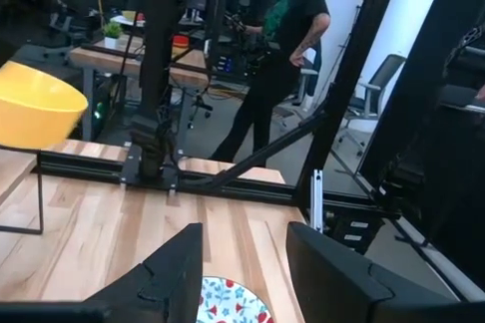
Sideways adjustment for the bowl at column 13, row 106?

Left 17.4 cm.

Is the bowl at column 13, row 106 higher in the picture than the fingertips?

Yes.

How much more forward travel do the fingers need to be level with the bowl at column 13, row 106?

About 16.3 cm.

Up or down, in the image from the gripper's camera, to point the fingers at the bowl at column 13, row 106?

Up.

